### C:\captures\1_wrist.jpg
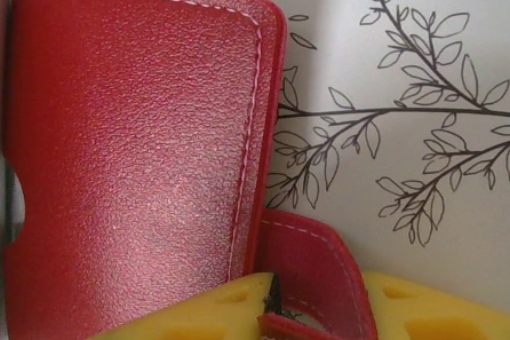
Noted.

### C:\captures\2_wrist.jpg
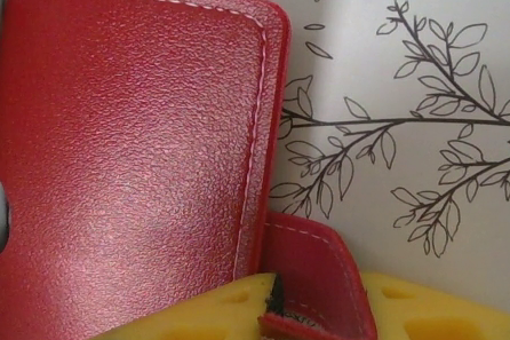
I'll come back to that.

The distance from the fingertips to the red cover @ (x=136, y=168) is 44 mm.
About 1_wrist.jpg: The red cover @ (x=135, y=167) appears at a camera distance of 89 mm.
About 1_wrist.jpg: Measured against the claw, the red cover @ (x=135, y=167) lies left.
